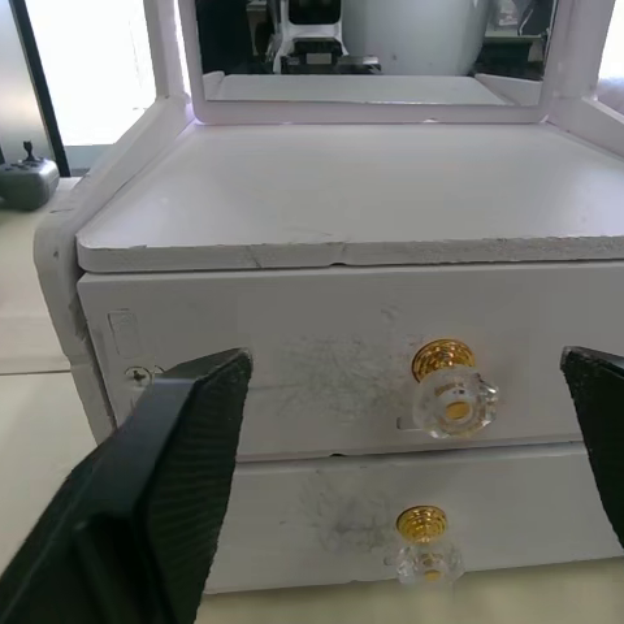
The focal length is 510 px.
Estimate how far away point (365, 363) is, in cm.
11.3
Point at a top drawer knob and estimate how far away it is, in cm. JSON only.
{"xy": [456, 402], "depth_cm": 11.0}
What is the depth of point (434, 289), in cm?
10.7
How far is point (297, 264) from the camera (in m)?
0.105
